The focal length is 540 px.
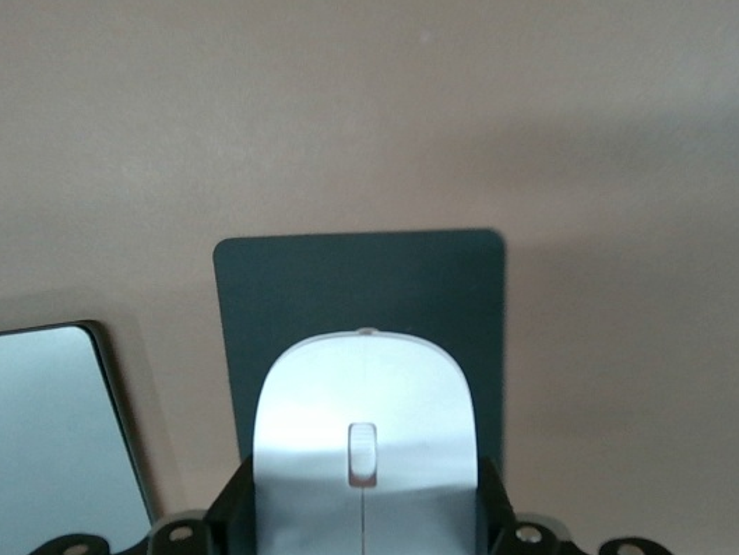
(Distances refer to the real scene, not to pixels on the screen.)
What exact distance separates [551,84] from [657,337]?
0.155 m

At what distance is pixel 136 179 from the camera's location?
1.003ft

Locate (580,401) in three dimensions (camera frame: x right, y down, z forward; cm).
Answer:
(12.6, 7.4, 31.4)

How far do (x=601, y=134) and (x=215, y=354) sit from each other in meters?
0.249

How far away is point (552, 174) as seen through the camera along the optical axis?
0.941 ft

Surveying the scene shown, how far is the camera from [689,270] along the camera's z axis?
0.958 ft

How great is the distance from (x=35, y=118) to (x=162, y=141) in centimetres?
6.9

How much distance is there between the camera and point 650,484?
0.322 metres

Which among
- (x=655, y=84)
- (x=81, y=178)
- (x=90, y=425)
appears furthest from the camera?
(x=90, y=425)

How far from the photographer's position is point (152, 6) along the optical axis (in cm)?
28.5

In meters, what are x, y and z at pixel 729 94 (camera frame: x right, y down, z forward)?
(0.187, -0.095, 0.271)

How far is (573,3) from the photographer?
0.879 ft

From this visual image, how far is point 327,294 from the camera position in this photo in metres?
0.310

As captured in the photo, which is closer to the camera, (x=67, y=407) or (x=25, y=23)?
(x=25, y=23)

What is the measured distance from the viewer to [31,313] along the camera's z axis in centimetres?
32.8

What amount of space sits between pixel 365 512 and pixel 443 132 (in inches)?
8.31

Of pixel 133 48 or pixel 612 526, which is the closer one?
pixel 133 48

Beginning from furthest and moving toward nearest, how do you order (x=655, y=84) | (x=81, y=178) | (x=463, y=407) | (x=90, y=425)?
(x=90, y=425)
(x=81, y=178)
(x=655, y=84)
(x=463, y=407)

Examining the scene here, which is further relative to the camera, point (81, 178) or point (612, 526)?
point (612, 526)

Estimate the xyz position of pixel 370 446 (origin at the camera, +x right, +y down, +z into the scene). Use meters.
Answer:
(0.000, 0.040, 0.127)

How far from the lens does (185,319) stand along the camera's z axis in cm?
32.2

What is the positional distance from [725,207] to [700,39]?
0.289 feet

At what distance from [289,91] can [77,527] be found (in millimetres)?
299
